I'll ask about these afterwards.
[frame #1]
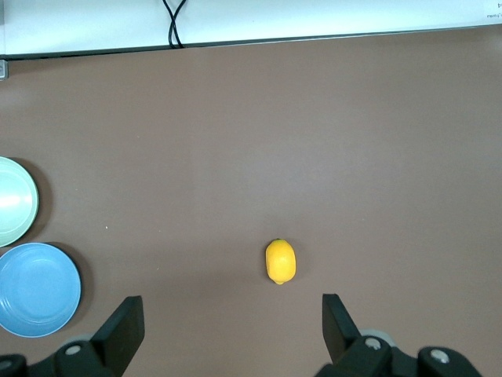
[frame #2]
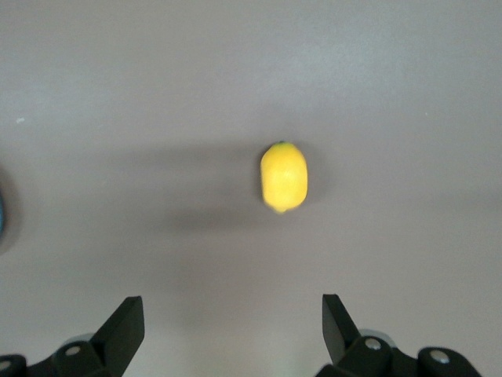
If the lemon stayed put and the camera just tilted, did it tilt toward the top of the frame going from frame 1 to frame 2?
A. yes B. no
B.

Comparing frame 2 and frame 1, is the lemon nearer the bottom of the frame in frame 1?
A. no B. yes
B.

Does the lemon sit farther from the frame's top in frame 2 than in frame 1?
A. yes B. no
B.

